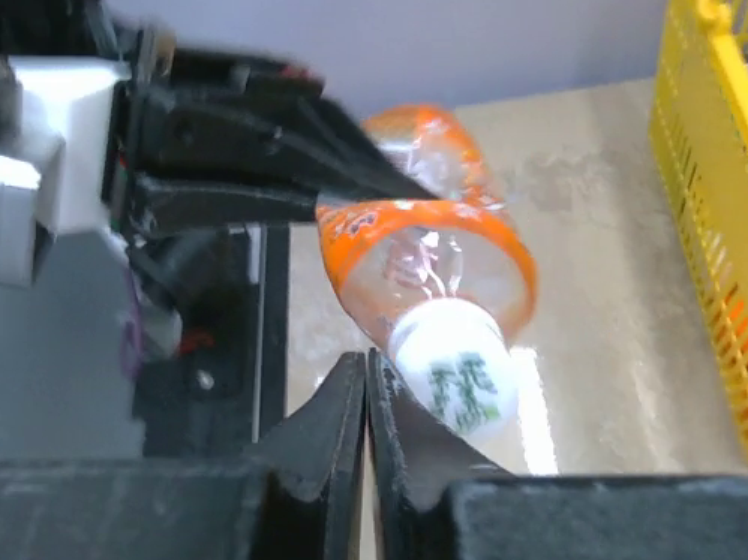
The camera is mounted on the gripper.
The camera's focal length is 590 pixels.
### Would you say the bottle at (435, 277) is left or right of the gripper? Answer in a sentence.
To reach the bottle at (435, 277), the hand has to go right.

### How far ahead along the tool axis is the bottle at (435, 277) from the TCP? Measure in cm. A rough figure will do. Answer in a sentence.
Counting only the direction the gripper points, the bottle at (435, 277) is ahead of the jaw tips by 3 cm.

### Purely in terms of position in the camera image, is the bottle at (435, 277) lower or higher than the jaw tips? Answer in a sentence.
The bottle at (435, 277) is higher in the camera image.

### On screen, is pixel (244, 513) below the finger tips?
Yes.

